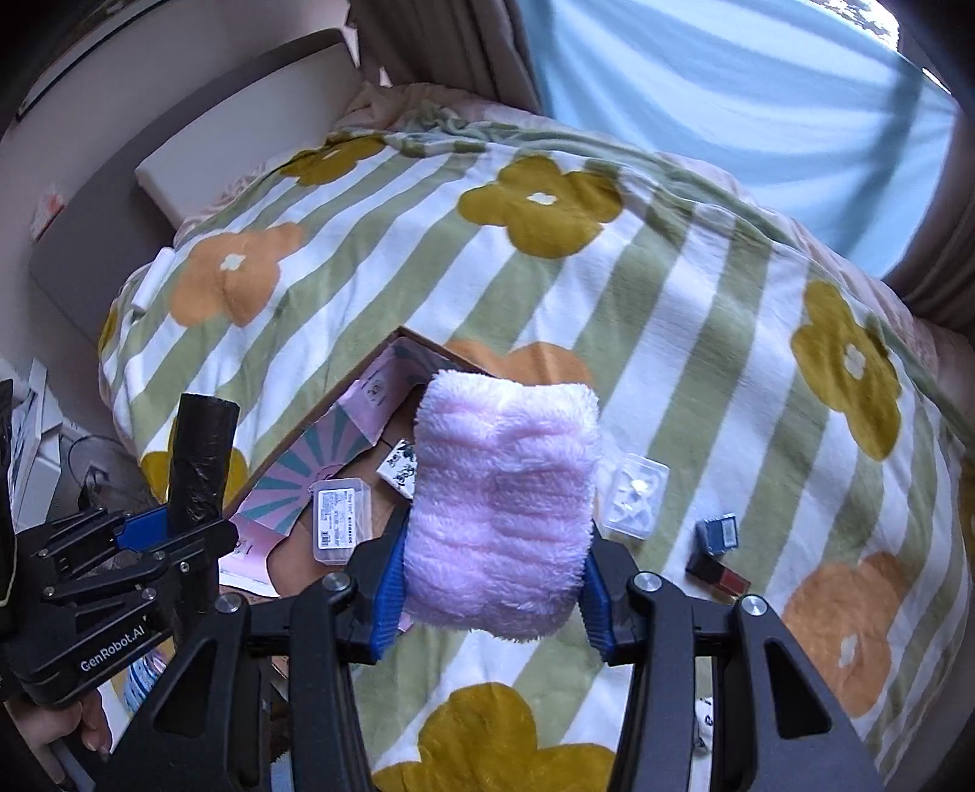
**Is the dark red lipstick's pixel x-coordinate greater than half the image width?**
Yes

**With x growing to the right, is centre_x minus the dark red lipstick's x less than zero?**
Yes

